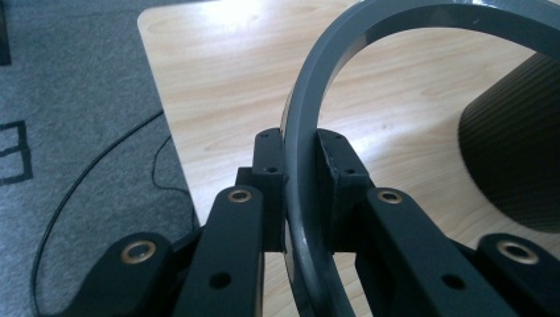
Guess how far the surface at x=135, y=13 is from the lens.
Roughly 1.108 metres.
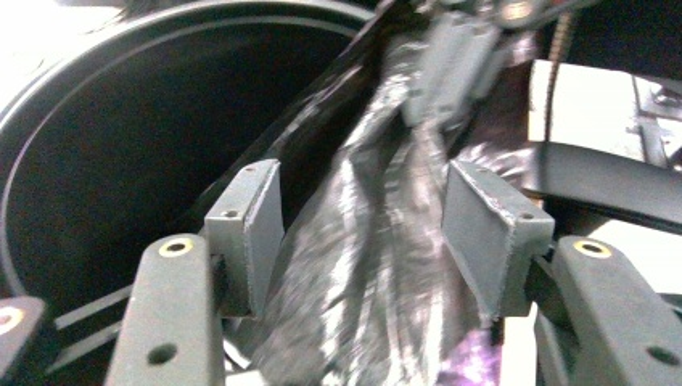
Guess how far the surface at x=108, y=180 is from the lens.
Roughly 0.235 metres.
